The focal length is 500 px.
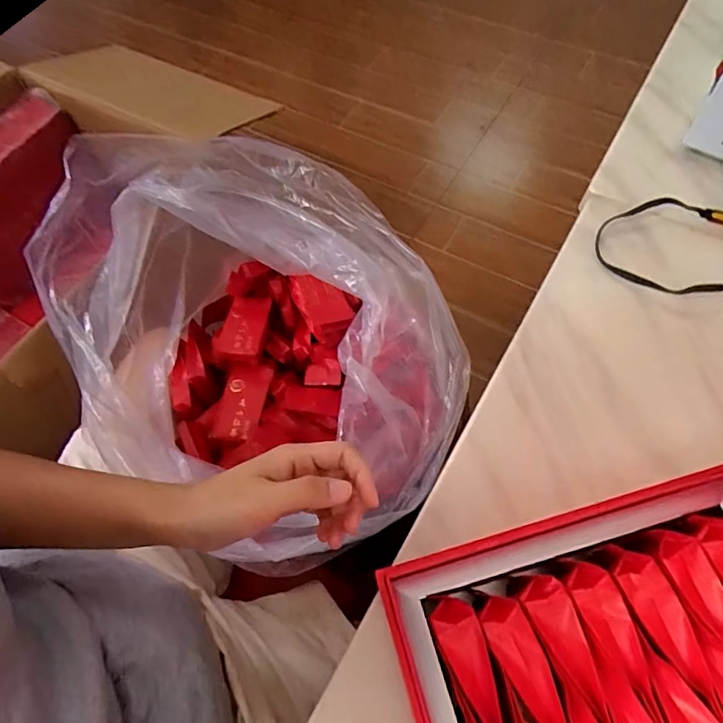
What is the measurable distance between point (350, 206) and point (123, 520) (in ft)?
1.096

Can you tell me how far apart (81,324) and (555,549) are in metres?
0.454

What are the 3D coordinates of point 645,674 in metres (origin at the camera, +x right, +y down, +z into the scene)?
(0.153, 0.168, 0.269)

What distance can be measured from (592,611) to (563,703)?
0.163ft

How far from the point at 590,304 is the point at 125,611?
1.481 ft

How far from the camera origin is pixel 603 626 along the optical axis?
0.279 metres

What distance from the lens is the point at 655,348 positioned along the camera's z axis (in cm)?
40.9

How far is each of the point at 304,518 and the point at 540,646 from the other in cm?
22.3

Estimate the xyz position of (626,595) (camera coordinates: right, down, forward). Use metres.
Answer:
(0.151, 0.133, 0.285)

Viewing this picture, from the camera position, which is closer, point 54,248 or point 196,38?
point 54,248

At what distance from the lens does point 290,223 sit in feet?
1.488

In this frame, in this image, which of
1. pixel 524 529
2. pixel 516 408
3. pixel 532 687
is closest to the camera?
pixel 532 687

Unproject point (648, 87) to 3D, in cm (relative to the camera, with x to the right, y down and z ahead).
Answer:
(31.7, -30.2, 55.3)

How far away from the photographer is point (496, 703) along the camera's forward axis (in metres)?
0.269

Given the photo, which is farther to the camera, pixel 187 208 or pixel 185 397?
pixel 185 397

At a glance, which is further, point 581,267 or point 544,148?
point 544,148

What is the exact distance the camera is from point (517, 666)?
0.900 feet

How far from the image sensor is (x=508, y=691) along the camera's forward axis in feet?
0.889

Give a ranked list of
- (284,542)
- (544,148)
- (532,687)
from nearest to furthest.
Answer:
(532,687)
(284,542)
(544,148)

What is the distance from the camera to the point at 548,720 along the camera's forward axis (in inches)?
10.37

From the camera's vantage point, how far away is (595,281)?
0.443 metres

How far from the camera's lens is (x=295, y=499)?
0.984ft

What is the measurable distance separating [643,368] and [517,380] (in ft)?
0.329
